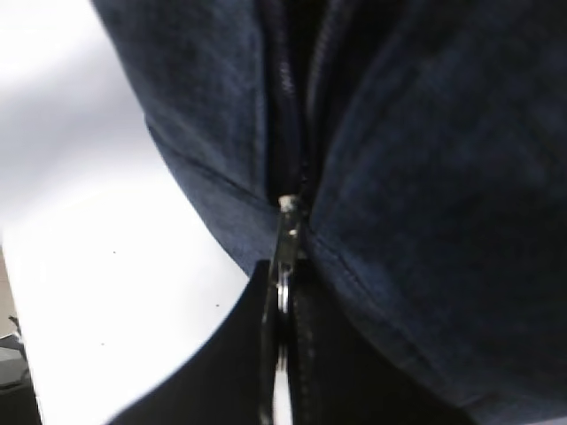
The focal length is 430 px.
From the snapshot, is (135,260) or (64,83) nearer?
(135,260)

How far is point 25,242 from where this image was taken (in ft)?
0.628

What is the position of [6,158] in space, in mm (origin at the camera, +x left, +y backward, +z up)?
(133, -209, 18)

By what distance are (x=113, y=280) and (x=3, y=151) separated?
0.291 feet

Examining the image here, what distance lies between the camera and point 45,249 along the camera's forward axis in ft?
0.624

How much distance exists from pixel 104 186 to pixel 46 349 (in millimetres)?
72

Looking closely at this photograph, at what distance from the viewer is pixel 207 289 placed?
18.3 cm

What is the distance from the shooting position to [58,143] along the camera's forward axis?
212mm

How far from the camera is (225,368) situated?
6.9 cm

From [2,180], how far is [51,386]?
9.8 centimetres

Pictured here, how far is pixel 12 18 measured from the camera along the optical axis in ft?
0.811

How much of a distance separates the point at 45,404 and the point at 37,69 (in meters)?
0.165

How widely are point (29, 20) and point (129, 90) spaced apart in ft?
0.262

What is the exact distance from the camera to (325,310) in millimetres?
89

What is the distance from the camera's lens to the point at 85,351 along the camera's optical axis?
17.3 centimetres

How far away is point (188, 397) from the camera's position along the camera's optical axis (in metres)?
0.061

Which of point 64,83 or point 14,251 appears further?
point 64,83

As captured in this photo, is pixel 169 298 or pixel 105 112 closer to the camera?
pixel 169 298

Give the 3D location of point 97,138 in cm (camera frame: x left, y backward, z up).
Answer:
(9.2, -21.4, 2.8)

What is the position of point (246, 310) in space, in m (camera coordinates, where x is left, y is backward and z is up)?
(0.008, -0.089, -0.023)
